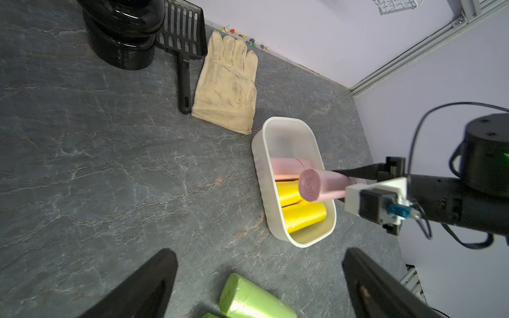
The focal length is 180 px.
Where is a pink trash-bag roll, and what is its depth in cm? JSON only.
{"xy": [289, 168], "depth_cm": 38.4}
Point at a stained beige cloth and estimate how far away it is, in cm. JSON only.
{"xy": [225, 95], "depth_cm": 39.4}
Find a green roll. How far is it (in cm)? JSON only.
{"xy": [244, 300], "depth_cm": 25.9}
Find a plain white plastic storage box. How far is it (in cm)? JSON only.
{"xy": [285, 137], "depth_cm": 46.8}
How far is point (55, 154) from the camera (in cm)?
22.4
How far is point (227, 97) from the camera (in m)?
0.395
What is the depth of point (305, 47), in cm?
59.0
